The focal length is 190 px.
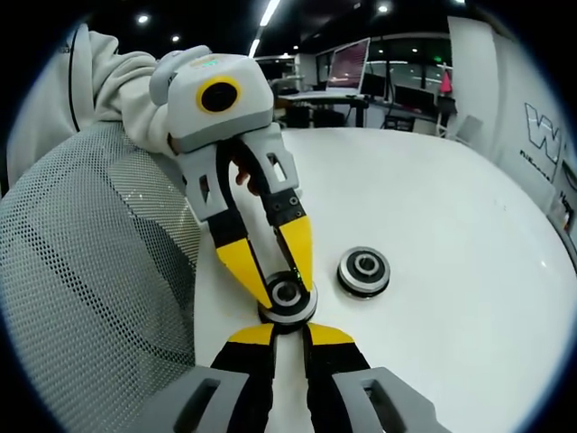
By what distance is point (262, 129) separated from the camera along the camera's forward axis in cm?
13.4

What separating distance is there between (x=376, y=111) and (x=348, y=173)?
6.337ft

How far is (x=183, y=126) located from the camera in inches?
3.85

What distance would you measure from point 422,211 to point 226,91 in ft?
0.842

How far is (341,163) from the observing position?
316 mm

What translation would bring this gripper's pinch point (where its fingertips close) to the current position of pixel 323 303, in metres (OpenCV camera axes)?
(0.020, -0.005, 0.010)

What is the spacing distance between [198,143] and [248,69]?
0.064 metres

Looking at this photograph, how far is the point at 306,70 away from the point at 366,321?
560.4cm

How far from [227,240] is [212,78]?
0.100m

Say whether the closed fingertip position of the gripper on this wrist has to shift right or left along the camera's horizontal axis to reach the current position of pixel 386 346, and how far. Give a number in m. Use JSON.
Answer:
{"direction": "right", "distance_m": 0.064}

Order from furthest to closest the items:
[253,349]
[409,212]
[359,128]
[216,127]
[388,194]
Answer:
[359,128]
[388,194]
[409,212]
[216,127]
[253,349]

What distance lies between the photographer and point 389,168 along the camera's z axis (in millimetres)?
309

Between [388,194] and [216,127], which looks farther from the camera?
[388,194]

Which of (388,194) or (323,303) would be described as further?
(388,194)

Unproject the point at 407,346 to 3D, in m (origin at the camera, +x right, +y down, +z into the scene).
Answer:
(0.085, 0.086, 0.100)

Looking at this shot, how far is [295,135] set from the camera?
1.517ft

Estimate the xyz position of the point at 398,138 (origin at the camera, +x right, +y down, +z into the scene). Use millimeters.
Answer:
(336, -284, 480)

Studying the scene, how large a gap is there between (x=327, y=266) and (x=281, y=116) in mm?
3922

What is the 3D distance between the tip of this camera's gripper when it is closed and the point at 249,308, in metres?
0.037

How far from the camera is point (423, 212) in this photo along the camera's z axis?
21.1 centimetres

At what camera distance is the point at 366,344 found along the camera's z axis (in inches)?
4.27

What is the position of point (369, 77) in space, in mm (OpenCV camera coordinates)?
(1083, -2101, 1842)

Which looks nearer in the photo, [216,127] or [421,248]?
[216,127]

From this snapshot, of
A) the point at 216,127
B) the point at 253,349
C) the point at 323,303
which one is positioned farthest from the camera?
the point at 323,303

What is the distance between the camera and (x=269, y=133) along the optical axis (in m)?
0.134

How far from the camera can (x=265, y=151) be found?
0.131m

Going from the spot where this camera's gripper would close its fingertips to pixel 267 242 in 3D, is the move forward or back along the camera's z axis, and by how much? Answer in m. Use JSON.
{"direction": "forward", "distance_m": 0.060}
